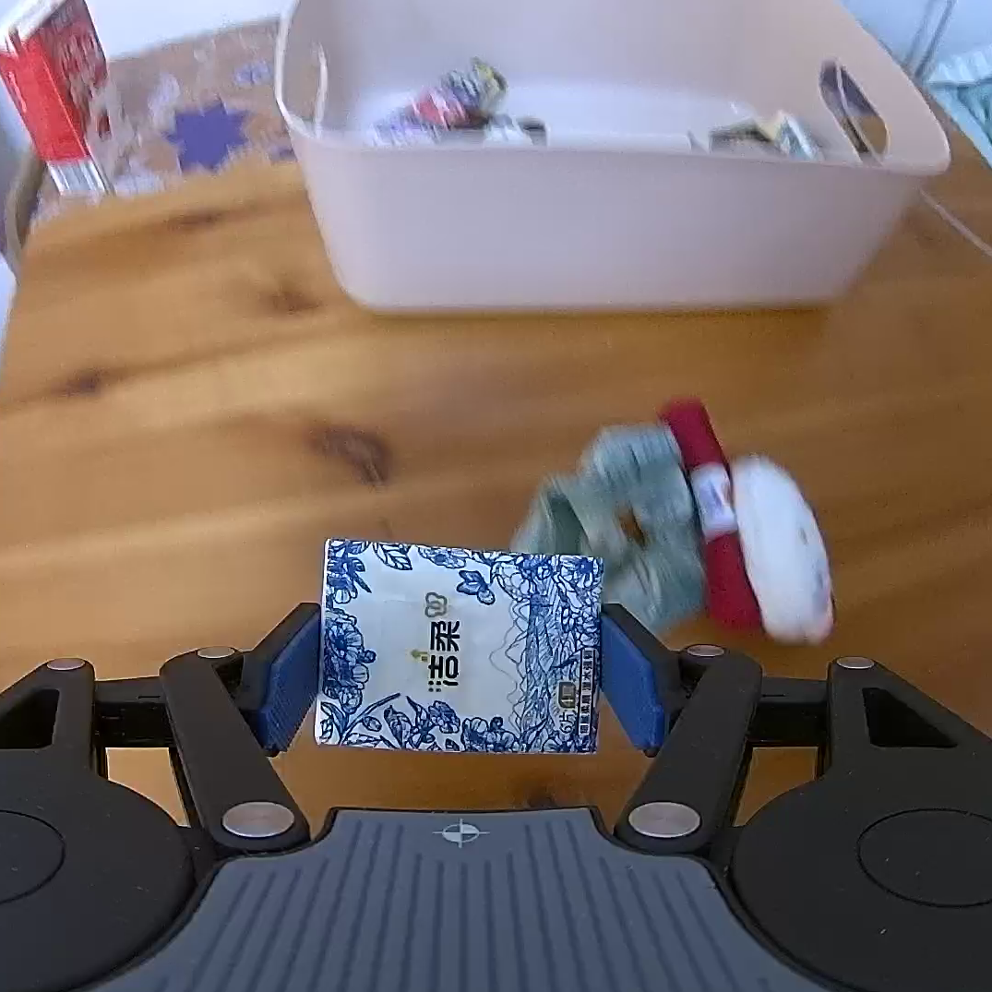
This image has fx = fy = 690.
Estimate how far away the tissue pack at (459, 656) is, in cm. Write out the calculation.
Real size ~ 3.9 cm
Opposite edges: (454, 752), (466, 549)
Size in the image = sqrt((466 - 454)**2 + (752 - 549)**2) = 203 px
Distance = focal length * real size / size in the image = 690 * 3.9 / 203 = 13.3 cm
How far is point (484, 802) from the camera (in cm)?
21.8
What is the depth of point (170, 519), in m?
0.26
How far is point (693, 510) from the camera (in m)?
0.22
